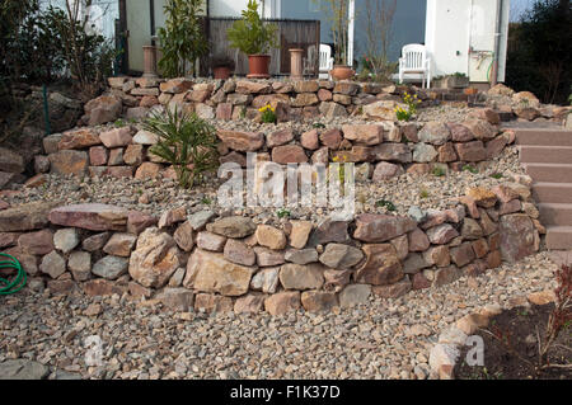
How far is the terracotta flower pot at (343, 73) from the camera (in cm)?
621.5
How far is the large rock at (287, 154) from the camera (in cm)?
452.7
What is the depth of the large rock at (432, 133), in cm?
478.9
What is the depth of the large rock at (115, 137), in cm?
459.4
